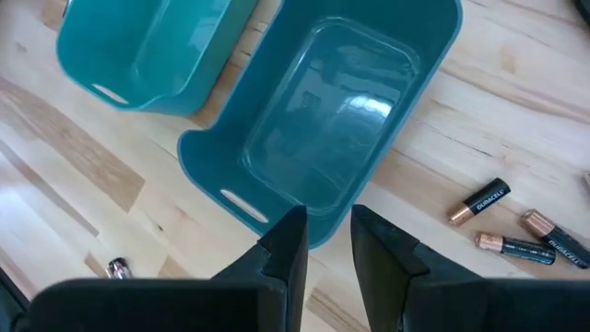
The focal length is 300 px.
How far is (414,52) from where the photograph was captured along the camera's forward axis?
0.836 ft

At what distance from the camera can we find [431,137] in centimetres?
25.3

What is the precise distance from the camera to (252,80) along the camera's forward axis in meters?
0.27

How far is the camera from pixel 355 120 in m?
0.27

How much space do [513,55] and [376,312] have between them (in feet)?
0.83

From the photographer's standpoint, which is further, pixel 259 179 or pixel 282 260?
pixel 259 179

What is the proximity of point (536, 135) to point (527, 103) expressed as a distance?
0.03 metres

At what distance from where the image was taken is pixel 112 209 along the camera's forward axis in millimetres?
360

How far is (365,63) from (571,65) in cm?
15.4

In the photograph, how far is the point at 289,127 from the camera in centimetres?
29.0

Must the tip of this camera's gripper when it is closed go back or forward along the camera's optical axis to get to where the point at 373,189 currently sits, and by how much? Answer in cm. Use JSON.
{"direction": "forward", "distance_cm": 15.6}

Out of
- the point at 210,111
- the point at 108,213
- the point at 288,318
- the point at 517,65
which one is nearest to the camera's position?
the point at 288,318

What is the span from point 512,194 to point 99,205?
0.44 m

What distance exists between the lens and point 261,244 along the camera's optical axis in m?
0.07

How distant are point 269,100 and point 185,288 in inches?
10.68

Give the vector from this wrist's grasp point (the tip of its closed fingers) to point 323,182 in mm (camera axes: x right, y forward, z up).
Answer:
(13, 167, 6)

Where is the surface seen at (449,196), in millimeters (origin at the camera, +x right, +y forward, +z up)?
(125, 246, -23)

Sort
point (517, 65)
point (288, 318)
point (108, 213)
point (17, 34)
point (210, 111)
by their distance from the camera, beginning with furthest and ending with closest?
point (17, 34) → point (108, 213) → point (210, 111) → point (517, 65) → point (288, 318)

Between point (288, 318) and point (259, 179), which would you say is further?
point (259, 179)

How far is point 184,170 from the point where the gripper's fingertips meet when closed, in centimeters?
15.9

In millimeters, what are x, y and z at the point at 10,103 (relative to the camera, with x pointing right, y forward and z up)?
(-424, 438, 96)

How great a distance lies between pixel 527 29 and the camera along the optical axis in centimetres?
23.6

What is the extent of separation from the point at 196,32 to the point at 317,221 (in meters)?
0.25

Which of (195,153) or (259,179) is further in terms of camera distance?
(259,179)

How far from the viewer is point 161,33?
1.150 feet

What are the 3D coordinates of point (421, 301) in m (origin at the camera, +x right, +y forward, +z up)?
(0.024, 0.058, -0.026)

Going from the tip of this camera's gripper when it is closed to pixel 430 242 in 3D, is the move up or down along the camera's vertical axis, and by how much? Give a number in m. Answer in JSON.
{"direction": "down", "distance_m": 0.043}
